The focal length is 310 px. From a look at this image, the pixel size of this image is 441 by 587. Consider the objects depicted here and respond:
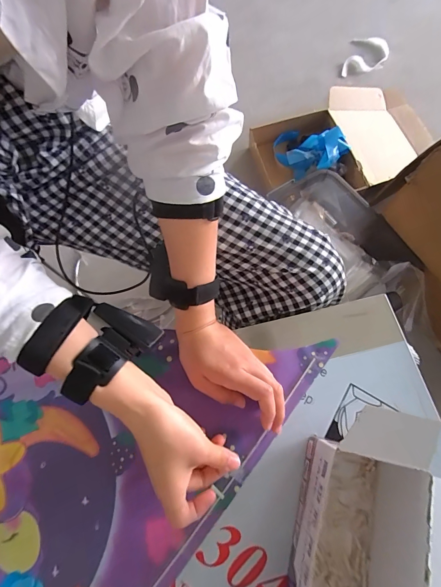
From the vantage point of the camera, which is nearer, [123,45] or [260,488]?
[123,45]

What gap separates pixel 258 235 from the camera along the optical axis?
387 millimetres

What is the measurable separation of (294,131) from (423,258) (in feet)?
2.048

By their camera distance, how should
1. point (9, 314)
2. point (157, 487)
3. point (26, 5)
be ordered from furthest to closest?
point (157, 487) → point (9, 314) → point (26, 5)

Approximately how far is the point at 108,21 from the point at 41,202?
270 millimetres

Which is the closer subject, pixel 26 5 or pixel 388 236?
pixel 26 5

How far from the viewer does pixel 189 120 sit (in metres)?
0.239

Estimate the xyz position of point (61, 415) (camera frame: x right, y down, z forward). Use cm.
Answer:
(-19.5, 14.9, 38.1)

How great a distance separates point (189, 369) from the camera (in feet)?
1.148

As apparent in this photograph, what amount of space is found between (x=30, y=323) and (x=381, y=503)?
1.241 ft

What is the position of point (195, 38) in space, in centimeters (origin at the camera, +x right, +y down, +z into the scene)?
(-1.7, -17.1, 20.8)

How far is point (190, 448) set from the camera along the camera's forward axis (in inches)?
10.79

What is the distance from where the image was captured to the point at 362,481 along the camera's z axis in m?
0.335

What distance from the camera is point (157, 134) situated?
0.249 meters

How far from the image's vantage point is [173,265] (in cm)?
33.5

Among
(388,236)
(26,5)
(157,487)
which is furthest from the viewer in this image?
(388,236)

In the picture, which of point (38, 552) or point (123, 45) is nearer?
point (123, 45)

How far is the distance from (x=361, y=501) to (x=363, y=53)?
1.456 m

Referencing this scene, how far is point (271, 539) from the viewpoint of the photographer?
1.078 ft

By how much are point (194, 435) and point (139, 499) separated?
0.139m

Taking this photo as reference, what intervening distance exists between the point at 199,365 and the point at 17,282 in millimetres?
185

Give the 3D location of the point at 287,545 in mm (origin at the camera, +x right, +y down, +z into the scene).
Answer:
(70, 264, 326)

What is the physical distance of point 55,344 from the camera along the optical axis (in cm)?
25.8
